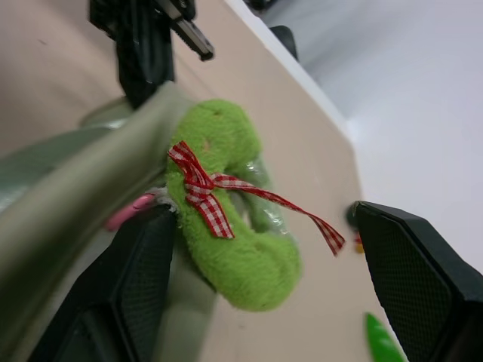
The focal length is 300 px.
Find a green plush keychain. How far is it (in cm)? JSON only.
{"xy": [252, 265], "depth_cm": 10.3}
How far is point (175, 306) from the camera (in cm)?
10.3
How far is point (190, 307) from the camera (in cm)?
10.5
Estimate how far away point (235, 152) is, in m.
0.125
